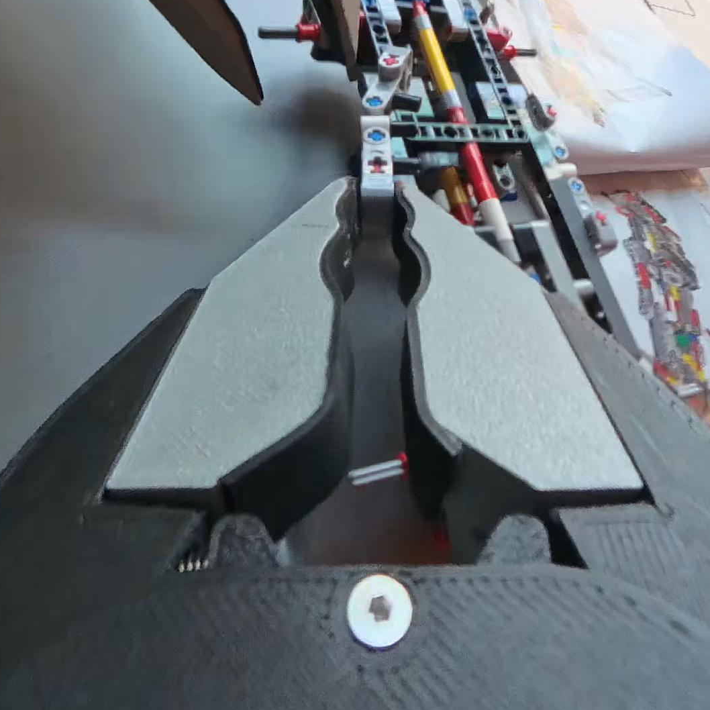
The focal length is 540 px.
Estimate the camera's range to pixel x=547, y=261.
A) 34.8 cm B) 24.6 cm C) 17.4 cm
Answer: C
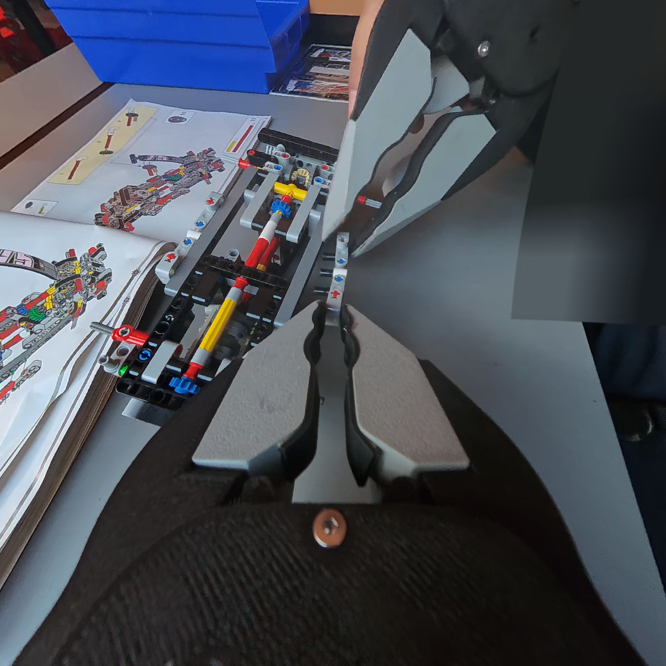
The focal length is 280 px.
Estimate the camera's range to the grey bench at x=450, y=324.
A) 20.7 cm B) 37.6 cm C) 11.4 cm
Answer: A
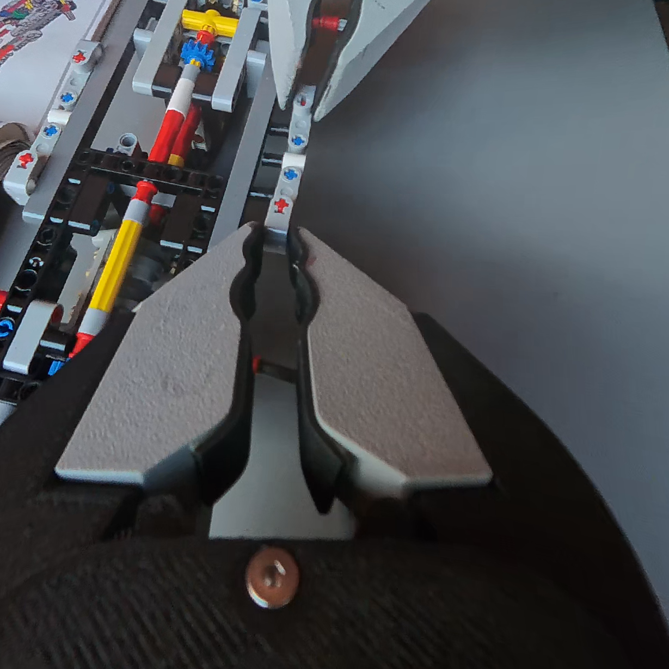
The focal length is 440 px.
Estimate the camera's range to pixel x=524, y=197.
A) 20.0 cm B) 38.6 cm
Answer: A
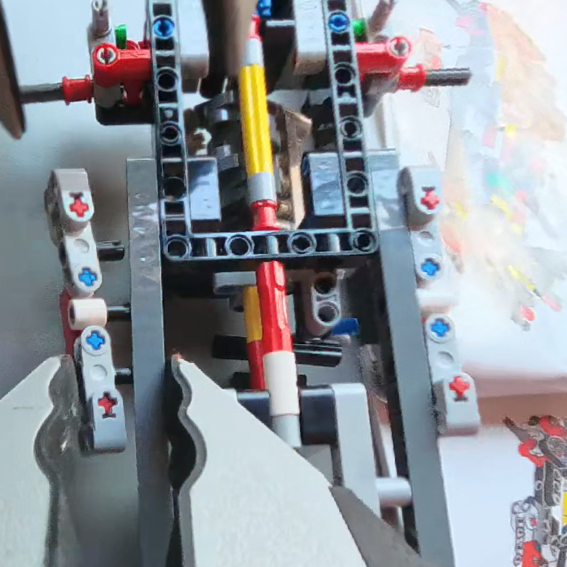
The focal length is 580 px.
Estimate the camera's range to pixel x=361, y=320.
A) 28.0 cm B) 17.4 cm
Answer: B
